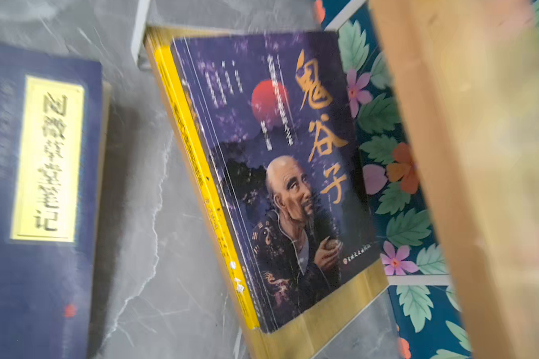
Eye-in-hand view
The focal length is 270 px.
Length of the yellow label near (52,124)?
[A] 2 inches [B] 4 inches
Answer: B
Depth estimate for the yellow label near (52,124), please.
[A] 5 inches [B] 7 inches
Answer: B
